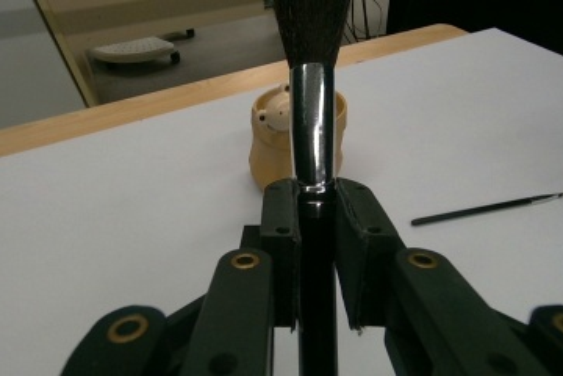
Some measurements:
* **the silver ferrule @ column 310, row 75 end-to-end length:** 0.04m.
